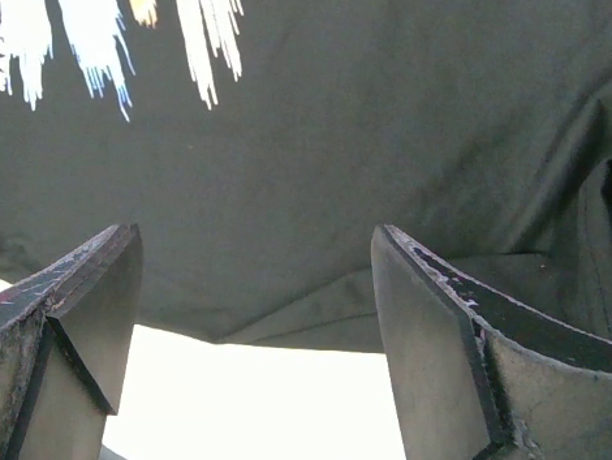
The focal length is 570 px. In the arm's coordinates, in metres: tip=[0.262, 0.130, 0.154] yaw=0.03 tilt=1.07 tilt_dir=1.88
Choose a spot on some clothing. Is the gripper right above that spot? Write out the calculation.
Clothing: pixel (257, 47)
Going straight down, the gripper lands at: (384, 235)
Gap right in the image ≈ -0.068 m
Gap up in the image ≈ 0.103 m
Image right, in the arm's axes = (cos(yaw), sin(yaw)) = (cos(0.03), sin(0.03)) = (1.000, 0.030)
Image up, in the arm's axes = (-sin(yaw), cos(yaw)) = (-0.030, 1.000)
Move = gap right · image right + gap up · image up = -0.068 · (1.000, 0.030) + 0.103 · (-0.030, 1.000) = (-0.071, 0.101) m
Goal = tip + move = (0.262, 0.130) + (-0.071, 0.101) = (0.191, 0.231) m
Length of the move = √((-0.071)² + 0.101²) = 0.123 m
Lined up (within 0.02 m)? 0.123 ≥ 0.02, so no
